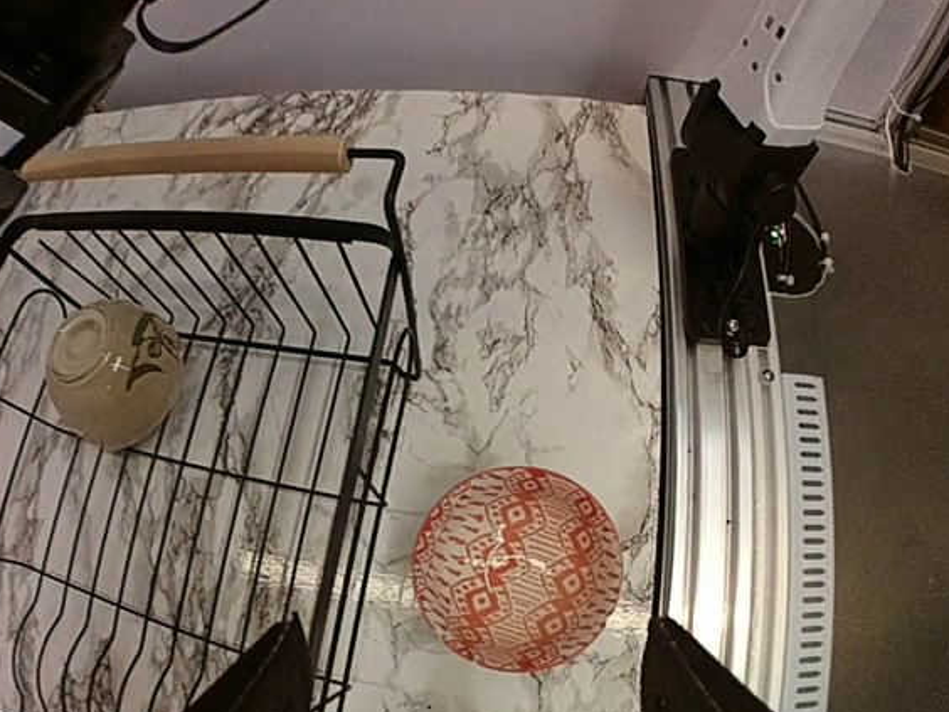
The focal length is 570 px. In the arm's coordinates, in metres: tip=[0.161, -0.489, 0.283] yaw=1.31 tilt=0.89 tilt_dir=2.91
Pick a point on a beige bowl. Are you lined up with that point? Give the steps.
Beige bowl: pixel (115, 361)
Going straight down, the gripper lands at: (492, 630)
Gap right in the image ≈ -0.250 m
Gap up in the image ≈ 0.157 m
Image right, in the arm's axes = (cos(yaw), sin(yaw)) = (cos(1.31), sin(1.31)) = (0.258, 0.966)
Image up, in the arm's axes = (-sin(yaw), cos(yaw)) = (-0.966, 0.258)
Move = gap right · image right + gap up · image up = -0.250 · (0.258, 0.966) + 0.157 · (-0.966, 0.258) = (-0.216, -0.201) m
Goal = tip + move = (0.161, -0.489) + (-0.216, -0.201) = (-0.055, -0.690) m
Distance to move = √((-0.216)² + (-0.201)²) = 0.295 m
Lined up (within 0.02 m)? 0.295 ≥ 0.02, so no
